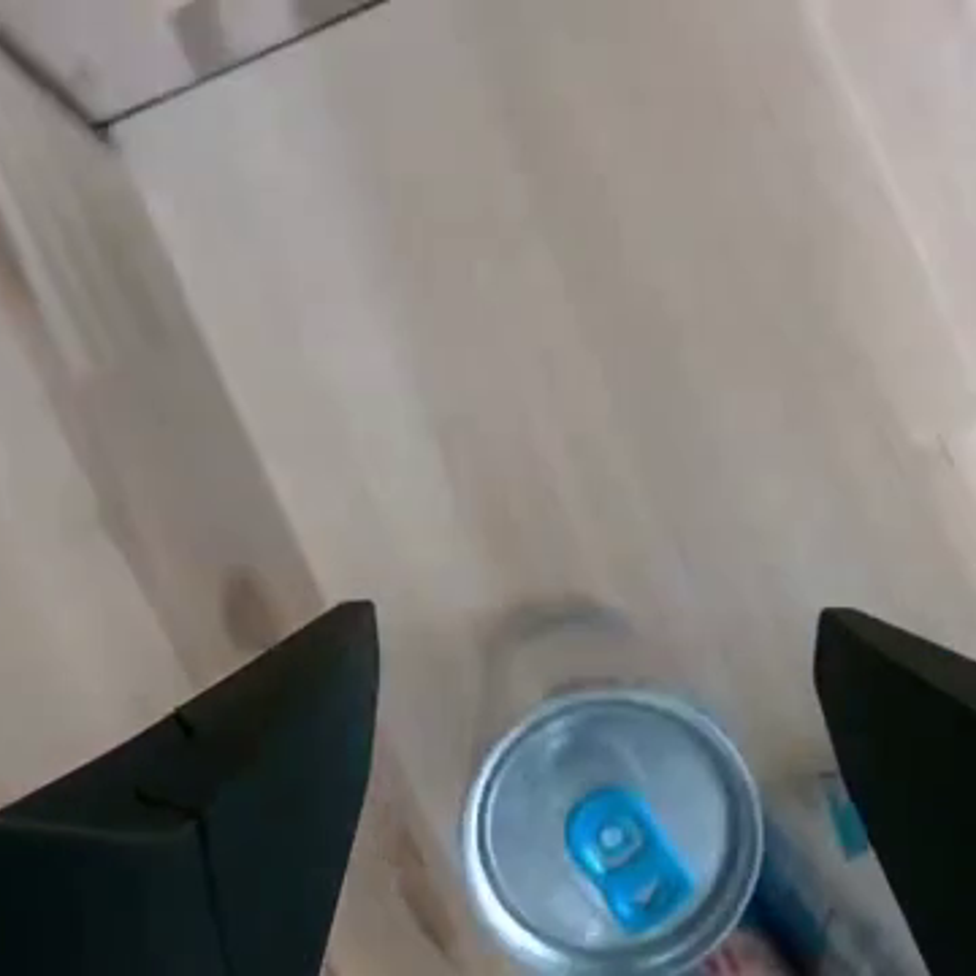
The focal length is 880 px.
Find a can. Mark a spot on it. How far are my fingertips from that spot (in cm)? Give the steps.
Where the fingertips would meet: pixel (622, 636), depth ≈ 10.9 cm
Can: pixel (614, 801), depth ≈ 15.3 cm
Forward = object depth − fingertip depth = 15.3 − 10.9 = 4.4 cm
Right of the fingertips ≈ 0.3 cm
Down from the fingertips ≈ 3.6 cm
Distance = √(forward² + right² + down²) = √(4.4² + 0.3² + 3.6²) = 5.7 cm
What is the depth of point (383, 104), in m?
0.286
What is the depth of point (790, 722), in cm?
28.7
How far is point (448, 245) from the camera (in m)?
0.287
